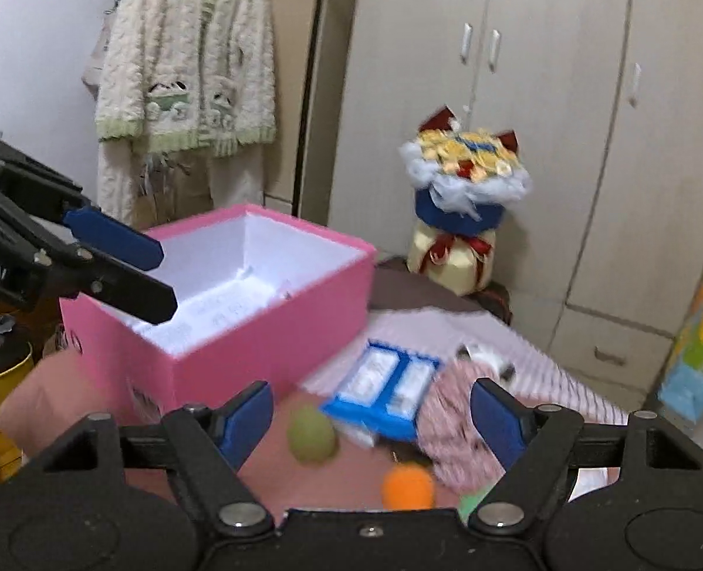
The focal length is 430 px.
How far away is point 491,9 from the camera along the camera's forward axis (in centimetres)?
88.3

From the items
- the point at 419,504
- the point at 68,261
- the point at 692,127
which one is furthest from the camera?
the point at 692,127

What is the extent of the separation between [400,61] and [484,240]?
527 millimetres

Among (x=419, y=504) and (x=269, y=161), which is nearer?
(x=419, y=504)

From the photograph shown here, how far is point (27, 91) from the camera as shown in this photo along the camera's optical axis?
1.122 metres

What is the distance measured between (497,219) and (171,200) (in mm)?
1328

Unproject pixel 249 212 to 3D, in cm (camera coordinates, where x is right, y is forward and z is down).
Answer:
(-13.8, 57.9, -9.9)

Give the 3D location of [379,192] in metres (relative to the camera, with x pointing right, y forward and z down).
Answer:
(0.076, 1.187, -0.255)

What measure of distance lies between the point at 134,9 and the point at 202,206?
83.4cm

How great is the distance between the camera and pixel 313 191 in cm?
147.7

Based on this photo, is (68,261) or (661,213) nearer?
(68,261)

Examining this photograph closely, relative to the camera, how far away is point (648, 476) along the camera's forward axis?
5.7 cm

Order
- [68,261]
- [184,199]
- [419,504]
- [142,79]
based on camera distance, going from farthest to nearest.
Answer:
[184,199] → [142,79] → [419,504] → [68,261]

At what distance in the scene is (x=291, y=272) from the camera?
1.865 feet

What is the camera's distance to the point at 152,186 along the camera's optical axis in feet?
5.254

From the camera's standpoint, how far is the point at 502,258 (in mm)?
1106

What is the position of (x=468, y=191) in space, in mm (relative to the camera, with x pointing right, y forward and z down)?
(225, 810, -182)

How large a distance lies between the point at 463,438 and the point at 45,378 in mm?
415

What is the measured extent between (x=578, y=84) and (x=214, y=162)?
3.641ft

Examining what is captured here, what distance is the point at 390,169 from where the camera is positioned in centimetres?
115.1

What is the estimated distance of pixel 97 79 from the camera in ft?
4.217

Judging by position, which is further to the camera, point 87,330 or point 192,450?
point 87,330

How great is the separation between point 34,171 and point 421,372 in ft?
1.180
